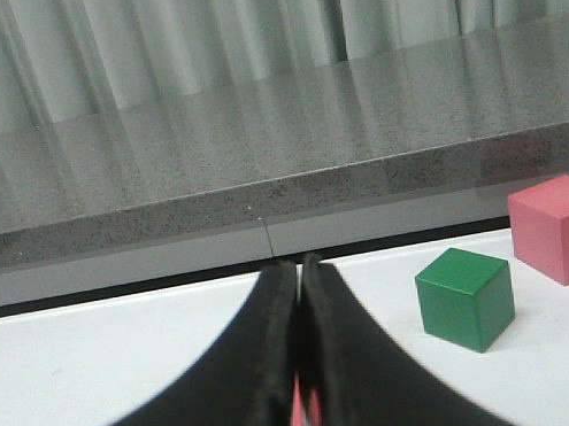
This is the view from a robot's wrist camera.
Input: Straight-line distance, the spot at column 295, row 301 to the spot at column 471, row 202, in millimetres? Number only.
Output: 475
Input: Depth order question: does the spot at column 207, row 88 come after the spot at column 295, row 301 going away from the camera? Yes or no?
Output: yes
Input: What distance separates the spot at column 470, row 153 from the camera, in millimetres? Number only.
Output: 518
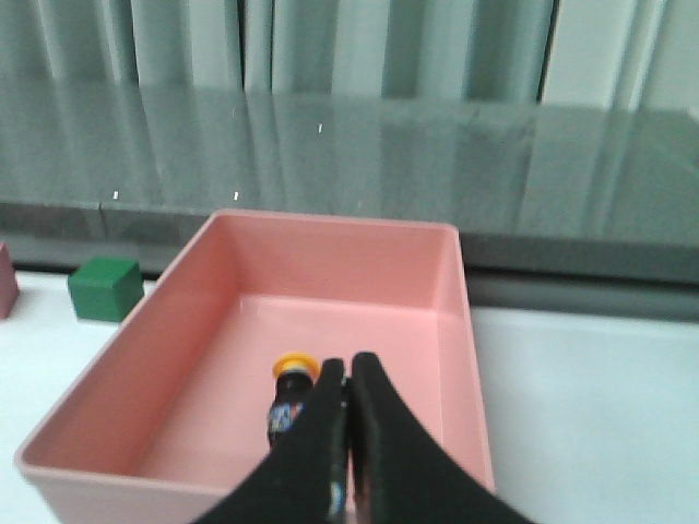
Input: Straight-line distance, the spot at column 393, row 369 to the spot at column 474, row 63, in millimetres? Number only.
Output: 800
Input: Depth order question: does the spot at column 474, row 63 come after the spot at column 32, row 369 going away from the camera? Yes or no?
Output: yes
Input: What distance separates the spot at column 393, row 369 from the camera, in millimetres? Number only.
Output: 481
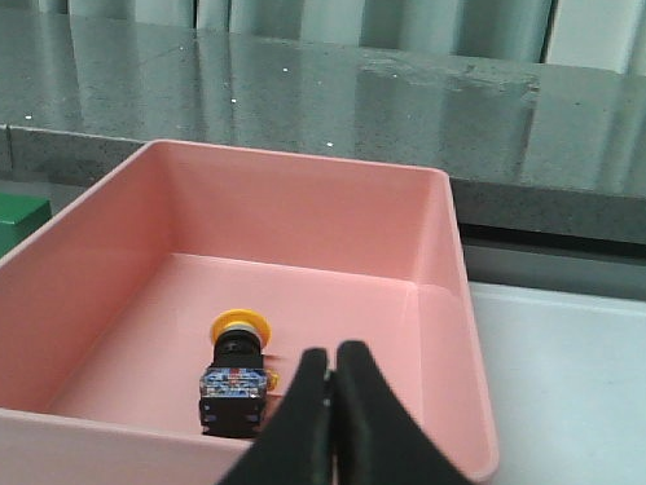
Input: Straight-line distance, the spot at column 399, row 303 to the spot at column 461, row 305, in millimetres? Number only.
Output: 173
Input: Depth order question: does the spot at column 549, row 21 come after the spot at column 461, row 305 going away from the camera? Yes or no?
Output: yes
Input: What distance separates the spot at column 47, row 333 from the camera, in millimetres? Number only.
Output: 368
